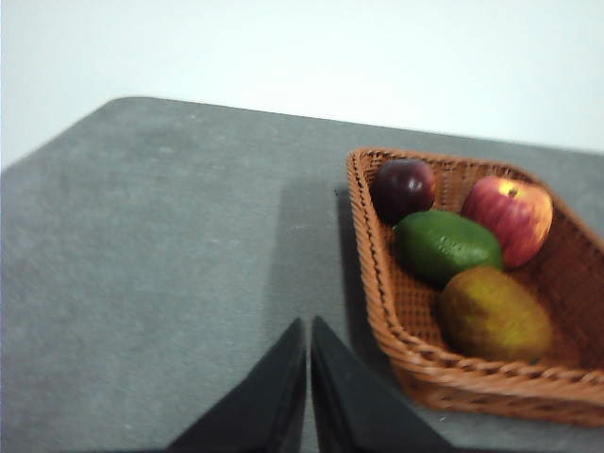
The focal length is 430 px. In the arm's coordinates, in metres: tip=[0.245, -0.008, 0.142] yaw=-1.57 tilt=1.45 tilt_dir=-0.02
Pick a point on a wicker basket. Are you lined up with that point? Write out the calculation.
Wicker basket: at (378, 283)
Spot straight below the gripper: below the image
Offset right in the image ≈ 0.049 m
Offset up in the image ≈ 0.113 m
Image right, in the arm's axes = (cos(yaw), sin(yaw)) = (cos(-1.57), sin(-1.57)) = (0.001, -1.000)
Image up, in the arm's axes = (-sin(yaw), cos(yaw)) = (1.000, 0.001)
Move = offset right * image right + offset up * image up = 0.049 * (0.001, -1.000) + 0.113 * (1.000, 0.001) = (0.113, -0.049) m
Goal = tip + move = (0.245, -0.008) + (0.113, -0.049) = (0.358, -0.057) m
Distance to move = sqrt(0.113^2 + (-0.049)^2) = 0.123 m
Lined up (within 0.02 m)? 0.123 >= 0.02, so no
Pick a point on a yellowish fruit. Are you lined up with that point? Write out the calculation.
Yellowish fruit: at (495, 313)
Spot straight below the gripper: below the image
Offset right in the image ≈ 0.120 m
Offset up in the image ≈ 0.106 m
Image right, in the arm's axes = (cos(yaw), sin(yaw)) = (cos(-1.57), sin(-1.57)) = (0.001, -1.000)
Image up, in the arm's axes = (-sin(yaw), cos(yaw)) = (1.000, 0.001)
Move = offset right * image right + offset up * image up = 0.120 * (0.001, -1.000) + 0.106 * (1.000, 0.001) = (0.106, -0.120) m
Goal = tip + move = (0.245, -0.008) + (0.106, -0.120) = (0.351, -0.128) m
Distance to move = sqrt(0.106^2 + (-0.120)^2) = 0.160 m
Lined up (within 0.02 m)? 0.160 >= 0.02, so no
